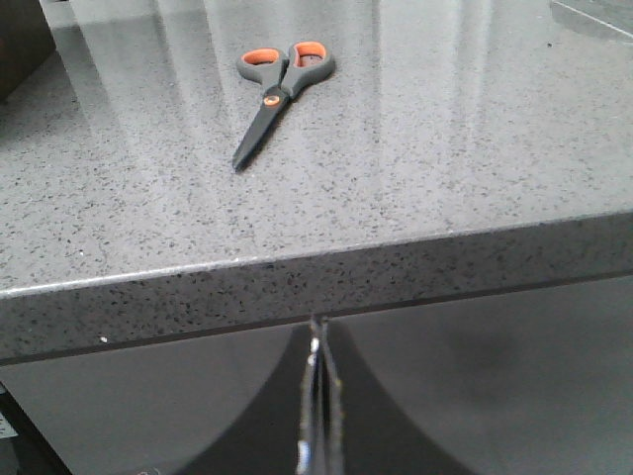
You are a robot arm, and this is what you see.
**Question:** Find the real distance, not the image one, between the spot at pixel (459, 447) and the spot at pixel (114, 441). Give it in millimetres.
**Answer:** Approximately 213 mm.

**Question:** Find the real distance, not the image one, between the spot at pixel (372, 60) and the spot at pixel (166, 213). Give it in millimetres.
**Answer:** Approximately 240 mm.

**Question:** Find the real distance, not the image one, between the spot at pixel (59, 186) and the spot at pixel (175, 242). Give it in millimetres.
**Answer:** Approximately 100 mm.

**Question:** What's the distance from my viewpoint to the spot at pixel (166, 213) (millimetres)?
**Answer:** It's about 249 mm away.

**Question:** Please report the distance between the lens and the spot at pixel (249, 51). Give it in millimetres.
**Answer:** Its depth is about 454 mm.

**Question:** At what distance from the camera does the spot at pixel (175, 242) appear (millimetres)?
**Answer:** Looks like 229 mm.

